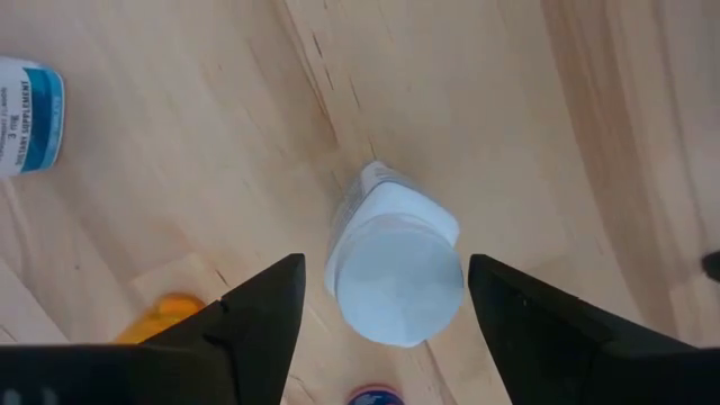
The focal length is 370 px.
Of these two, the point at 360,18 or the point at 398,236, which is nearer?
the point at 398,236

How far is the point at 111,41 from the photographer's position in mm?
163

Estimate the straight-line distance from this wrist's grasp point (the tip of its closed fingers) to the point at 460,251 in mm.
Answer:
98

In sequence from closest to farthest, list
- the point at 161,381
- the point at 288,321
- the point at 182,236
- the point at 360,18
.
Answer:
the point at 161,381 → the point at 288,321 → the point at 360,18 → the point at 182,236

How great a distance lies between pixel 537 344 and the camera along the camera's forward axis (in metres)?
0.074

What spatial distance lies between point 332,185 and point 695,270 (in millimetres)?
212

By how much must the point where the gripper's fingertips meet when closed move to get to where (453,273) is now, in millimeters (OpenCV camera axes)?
(17, 1, -5)

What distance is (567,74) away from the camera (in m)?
0.174

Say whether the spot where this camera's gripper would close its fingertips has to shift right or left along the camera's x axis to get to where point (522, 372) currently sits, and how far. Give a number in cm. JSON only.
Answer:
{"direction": "right", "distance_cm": 2.6}

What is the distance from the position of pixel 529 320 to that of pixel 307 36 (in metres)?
0.147

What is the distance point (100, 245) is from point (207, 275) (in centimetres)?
5.6

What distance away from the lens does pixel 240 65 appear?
0.168 meters

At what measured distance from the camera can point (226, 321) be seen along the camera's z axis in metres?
0.064

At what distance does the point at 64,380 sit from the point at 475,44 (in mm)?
182

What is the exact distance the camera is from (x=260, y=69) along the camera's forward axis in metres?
0.168

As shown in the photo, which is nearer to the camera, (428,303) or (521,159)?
(428,303)

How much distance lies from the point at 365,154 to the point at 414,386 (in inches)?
5.60

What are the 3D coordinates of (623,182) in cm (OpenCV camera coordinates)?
(14.0, -1.1, 19.0)

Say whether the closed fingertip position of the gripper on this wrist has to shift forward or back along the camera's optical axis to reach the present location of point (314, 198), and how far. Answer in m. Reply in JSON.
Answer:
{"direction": "forward", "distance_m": 0.076}

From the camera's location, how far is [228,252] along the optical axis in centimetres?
19.1

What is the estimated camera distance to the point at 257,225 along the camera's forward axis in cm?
18.8

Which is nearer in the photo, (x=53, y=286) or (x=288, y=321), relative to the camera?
(x=288, y=321)

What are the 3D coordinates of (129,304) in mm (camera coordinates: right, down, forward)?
(-123, 54, 197)

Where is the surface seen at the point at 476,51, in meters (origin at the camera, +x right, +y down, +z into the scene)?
(0.056, -0.072, 0.169)

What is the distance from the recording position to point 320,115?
17.5cm

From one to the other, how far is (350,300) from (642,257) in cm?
18.8

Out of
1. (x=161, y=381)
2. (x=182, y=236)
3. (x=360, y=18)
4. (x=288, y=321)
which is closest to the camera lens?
(x=161, y=381)
